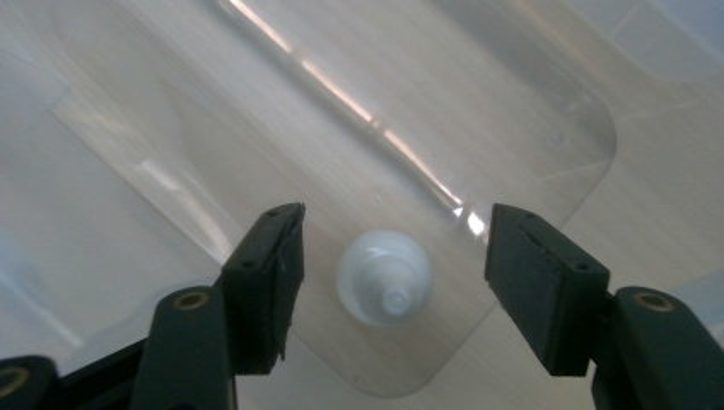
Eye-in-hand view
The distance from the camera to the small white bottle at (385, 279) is 171 mm.
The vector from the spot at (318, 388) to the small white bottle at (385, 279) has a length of 58 mm.
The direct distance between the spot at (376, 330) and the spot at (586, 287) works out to 114 mm.
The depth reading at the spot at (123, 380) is 62 mm.
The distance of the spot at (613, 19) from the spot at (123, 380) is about 236 mm.
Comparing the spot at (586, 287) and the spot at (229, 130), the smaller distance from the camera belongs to the spot at (586, 287).
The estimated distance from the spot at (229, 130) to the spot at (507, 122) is 132 mm.
